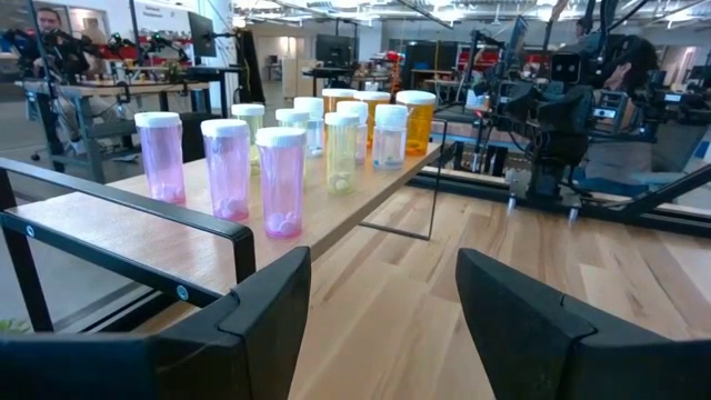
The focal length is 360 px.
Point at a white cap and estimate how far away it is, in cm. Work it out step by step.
Position in the image: (278, 137)
Endpoints: (256, 137), (304, 137)
Span in the image = 304 - 256 = 48 px
Real span ≈ 2.6 cm
Depth = focal length · real span / span in the image = 360 · 2.6 / 48 = 19.5 cm
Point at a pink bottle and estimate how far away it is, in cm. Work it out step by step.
Position in the image: (226, 132)
Endpoints: (208, 170), (249, 170)
Span in the image = 249 - 208 = 41 px
Real span ≈ 2.4 cm
Depth = focal length · real span / span in the image = 360 · 2.4 / 41 = 21.1 cm
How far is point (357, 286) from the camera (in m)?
0.421
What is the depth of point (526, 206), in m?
0.688
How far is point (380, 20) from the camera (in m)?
4.452
